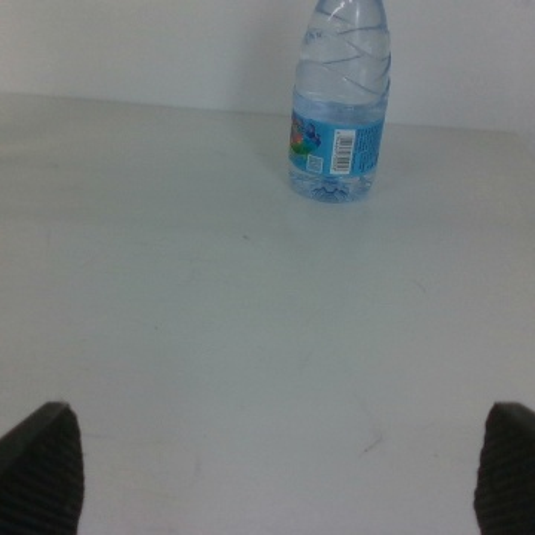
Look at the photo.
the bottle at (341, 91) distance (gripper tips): 361 millimeters.
